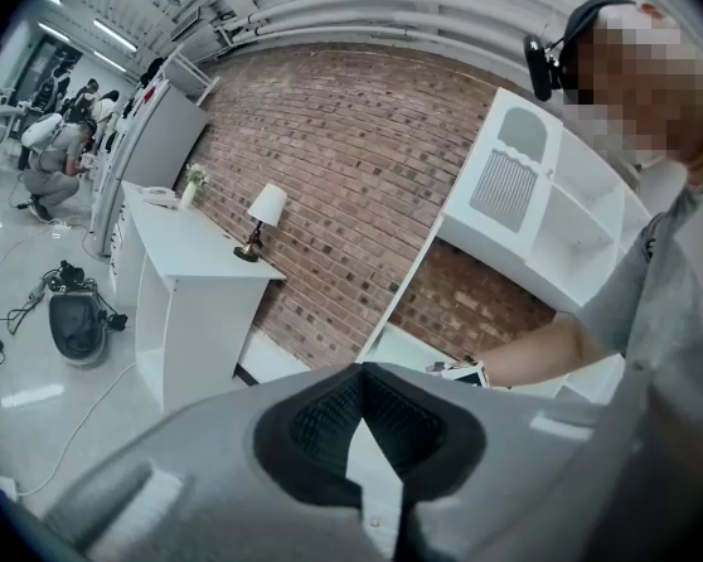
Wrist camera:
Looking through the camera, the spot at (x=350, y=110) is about 35 inches away.
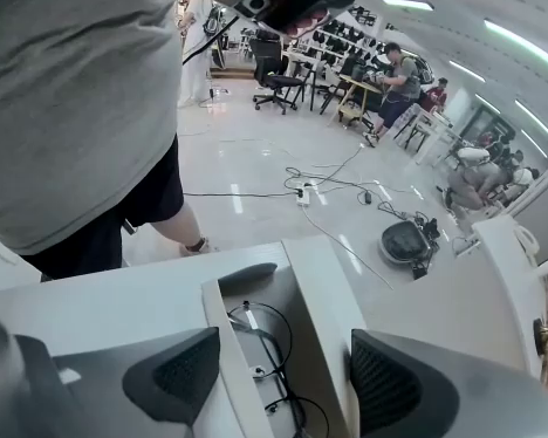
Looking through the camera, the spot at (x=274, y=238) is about 43 inches away.
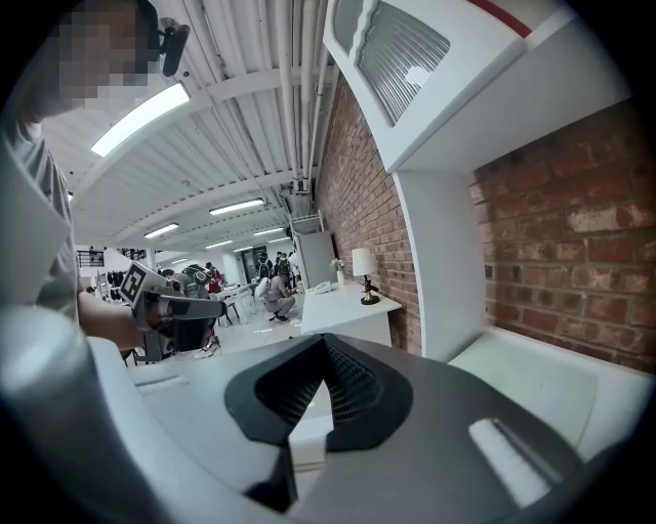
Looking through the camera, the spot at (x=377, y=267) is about 46 inches away.
